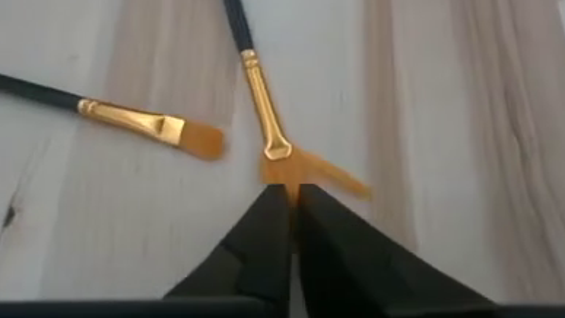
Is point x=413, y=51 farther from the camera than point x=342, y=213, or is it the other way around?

point x=413, y=51

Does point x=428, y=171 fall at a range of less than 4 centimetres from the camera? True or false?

false

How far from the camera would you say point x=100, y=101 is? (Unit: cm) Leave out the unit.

11.2

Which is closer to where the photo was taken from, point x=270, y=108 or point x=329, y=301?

point x=329, y=301

